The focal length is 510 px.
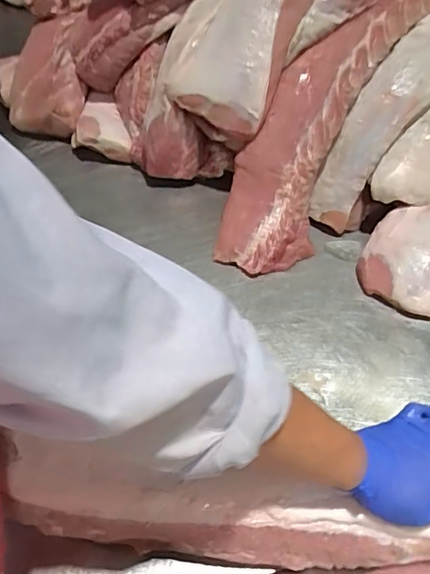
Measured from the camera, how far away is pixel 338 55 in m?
0.740

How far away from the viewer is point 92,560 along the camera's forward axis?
48.8 cm

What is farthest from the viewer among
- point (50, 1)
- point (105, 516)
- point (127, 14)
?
point (50, 1)

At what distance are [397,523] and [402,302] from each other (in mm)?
309

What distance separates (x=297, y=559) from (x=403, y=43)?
67.4 centimetres

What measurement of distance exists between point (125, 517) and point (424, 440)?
0.956 feet

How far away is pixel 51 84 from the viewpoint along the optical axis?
90.2cm

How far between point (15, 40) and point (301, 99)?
81.5 centimetres

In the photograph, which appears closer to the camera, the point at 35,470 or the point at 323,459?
the point at 323,459

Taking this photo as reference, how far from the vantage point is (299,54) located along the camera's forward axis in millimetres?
758

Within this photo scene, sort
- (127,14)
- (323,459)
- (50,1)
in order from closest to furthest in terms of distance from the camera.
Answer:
(323,459) < (127,14) < (50,1)

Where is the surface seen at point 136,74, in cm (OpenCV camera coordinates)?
(-11.9, -32.4, 85.4)

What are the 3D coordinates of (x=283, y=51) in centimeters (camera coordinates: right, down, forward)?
(10.1, -32.7, 76.2)

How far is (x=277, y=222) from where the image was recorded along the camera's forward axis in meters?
0.715

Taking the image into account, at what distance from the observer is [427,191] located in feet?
2.326

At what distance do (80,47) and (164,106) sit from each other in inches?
8.44

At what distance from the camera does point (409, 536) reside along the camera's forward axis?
436 mm

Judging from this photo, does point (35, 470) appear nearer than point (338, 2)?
Yes

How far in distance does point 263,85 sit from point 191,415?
1.835 feet

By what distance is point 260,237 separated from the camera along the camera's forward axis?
0.718 metres

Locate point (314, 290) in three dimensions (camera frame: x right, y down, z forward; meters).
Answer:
(0.140, 0.008, 0.703)

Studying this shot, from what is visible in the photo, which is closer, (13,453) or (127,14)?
(13,453)

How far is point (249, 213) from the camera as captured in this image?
2.389ft
